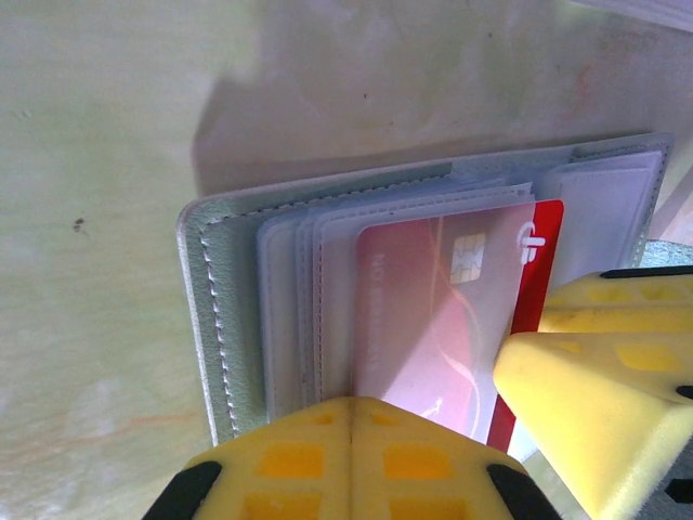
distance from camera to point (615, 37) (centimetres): 11.1
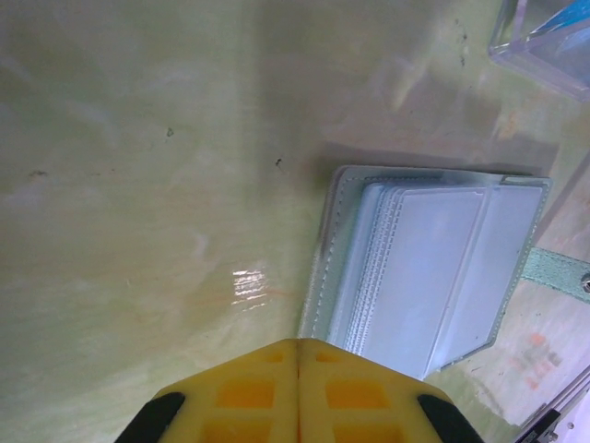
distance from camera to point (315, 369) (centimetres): 7.3
